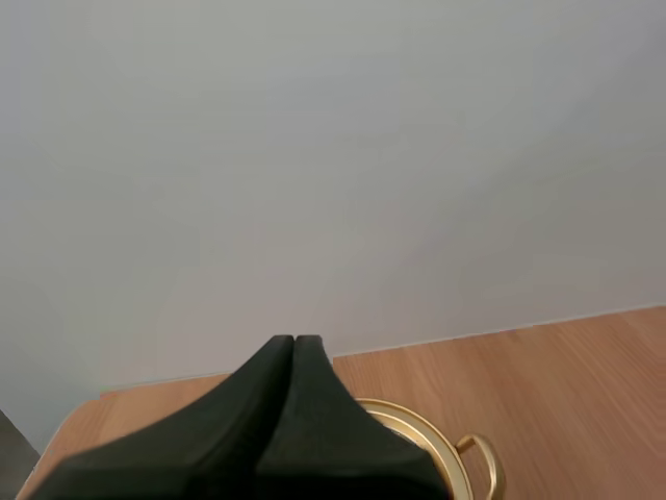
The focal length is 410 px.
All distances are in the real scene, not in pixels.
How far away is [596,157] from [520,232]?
102mm

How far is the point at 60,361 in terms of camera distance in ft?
1.557

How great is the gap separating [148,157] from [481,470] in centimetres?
40.6

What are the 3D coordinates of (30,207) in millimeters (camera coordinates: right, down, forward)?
(-284, -38, 368)

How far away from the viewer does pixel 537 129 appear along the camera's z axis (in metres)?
0.380

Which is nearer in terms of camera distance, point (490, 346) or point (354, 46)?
point (354, 46)

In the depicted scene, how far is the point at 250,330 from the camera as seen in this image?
473 mm

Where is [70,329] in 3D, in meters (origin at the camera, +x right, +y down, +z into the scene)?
(-0.303, 0.090, 0.449)

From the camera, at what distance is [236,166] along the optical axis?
1.203 ft

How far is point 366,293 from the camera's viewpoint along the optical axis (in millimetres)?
459

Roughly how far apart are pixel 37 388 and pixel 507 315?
0.583 metres

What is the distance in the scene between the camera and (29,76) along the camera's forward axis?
31.3cm

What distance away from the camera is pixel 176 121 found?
0.341 m

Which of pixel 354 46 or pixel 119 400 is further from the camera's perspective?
pixel 119 400

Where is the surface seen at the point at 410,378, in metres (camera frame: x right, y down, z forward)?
(0.080, 0.147, 0.459)

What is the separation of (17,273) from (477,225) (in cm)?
47.3

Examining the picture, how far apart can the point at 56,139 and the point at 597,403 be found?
21.86 inches

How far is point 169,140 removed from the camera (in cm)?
34.8

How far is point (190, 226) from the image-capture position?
0.394 m

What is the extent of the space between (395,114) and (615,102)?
20.9cm

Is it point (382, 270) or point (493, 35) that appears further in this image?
point (382, 270)
